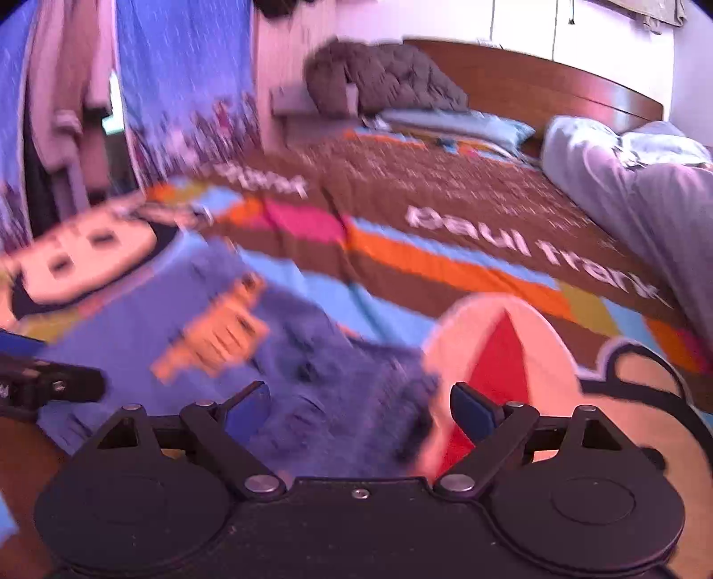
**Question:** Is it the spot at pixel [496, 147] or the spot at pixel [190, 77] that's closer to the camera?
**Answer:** Comparing the spot at pixel [496, 147] with the spot at pixel [190, 77], the nearer to the camera is the spot at pixel [190, 77].

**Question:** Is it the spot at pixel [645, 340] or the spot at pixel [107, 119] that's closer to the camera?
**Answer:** Comparing the spot at pixel [645, 340] with the spot at pixel [107, 119], the nearer to the camera is the spot at pixel [645, 340].

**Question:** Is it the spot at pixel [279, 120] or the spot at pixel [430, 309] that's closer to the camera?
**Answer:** Comparing the spot at pixel [279, 120] with the spot at pixel [430, 309], the nearer to the camera is the spot at pixel [430, 309].

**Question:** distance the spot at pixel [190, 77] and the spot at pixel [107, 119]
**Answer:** The segment joining the spot at pixel [190, 77] and the spot at pixel [107, 119] has a length of 32 centimeters.

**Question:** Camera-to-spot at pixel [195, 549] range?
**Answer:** The spot at pixel [195, 549] sits 4 centimeters from the camera.

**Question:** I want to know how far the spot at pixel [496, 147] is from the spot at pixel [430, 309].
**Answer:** The Euclidean distance from the spot at pixel [496, 147] to the spot at pixel [430, 309] measures 119 centimeters.

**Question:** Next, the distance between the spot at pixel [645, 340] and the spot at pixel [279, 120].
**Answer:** The straight-line distance between the spot at pixel [645, 340] and the spot at pixel [279, 120] is 164 centimeters.

